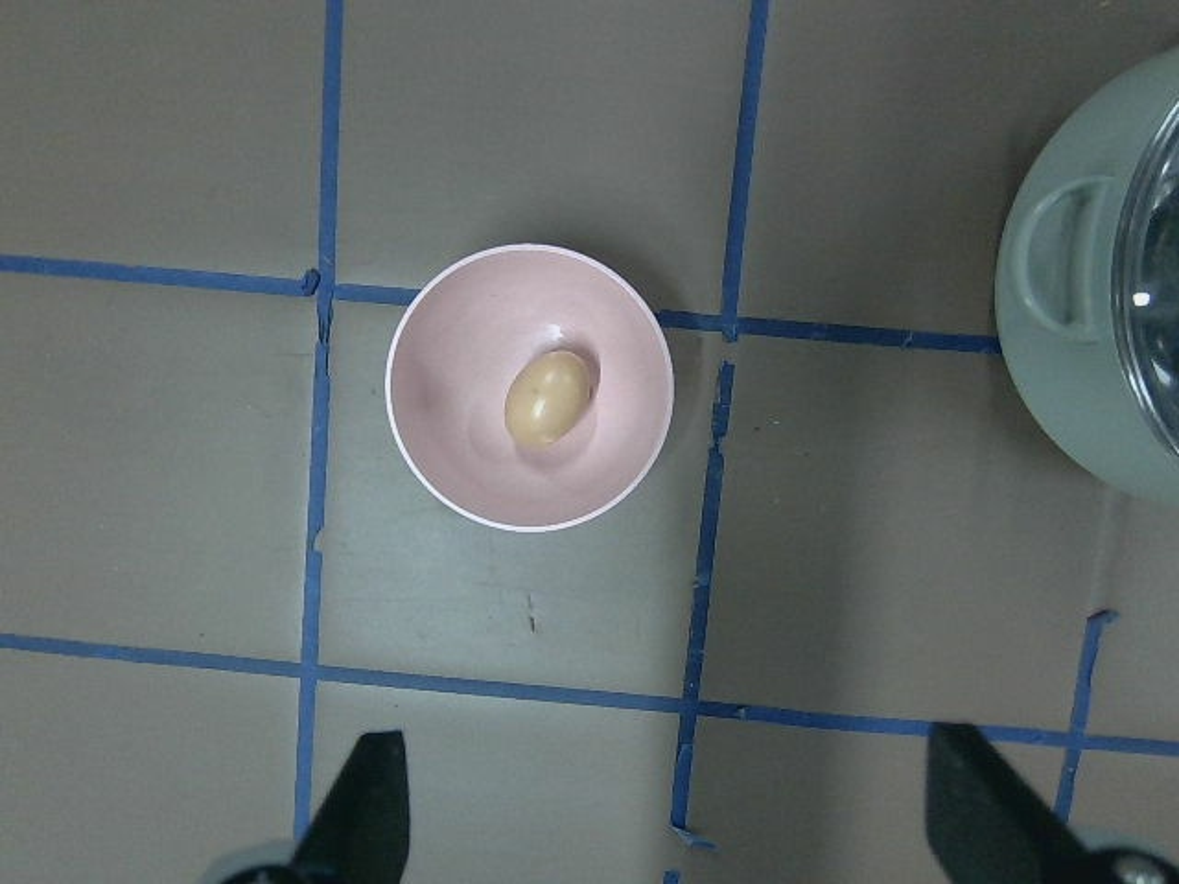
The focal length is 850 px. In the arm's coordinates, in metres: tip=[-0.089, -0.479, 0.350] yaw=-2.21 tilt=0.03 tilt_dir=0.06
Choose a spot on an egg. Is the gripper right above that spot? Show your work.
Egg: at (549, 395)
Spot straight below the gripper: (633, 489)
Offset right in the picture: about -0.045 m
Offset up in the picture: about 0.059 m
Picture right, in the arm's axes = (cos(yaw), sin(yaw)) = (cos(-2.21), sin(-2.21)) = (-0.597, -0.803)
Picture up, in the arm's axes = (-sin(yaw), cos(yaw)) = (0.803, -0.597)
Move = offset right * picture right + offset up * picture up = -0.045 * (-0.597, -0.803) + 0.059 * (0.803, -0.597) = (0.074, 0.001) m
New position = tip + move = (-0.089, -0.479) + (0.074, 0.001) = (-0.015, -0.478) m
Length of the move = sqrt(0.074^2 + 0.001^2) = 0.074 m
Lined up (within 0.02 m)? 0.074 >= 0.02, so no
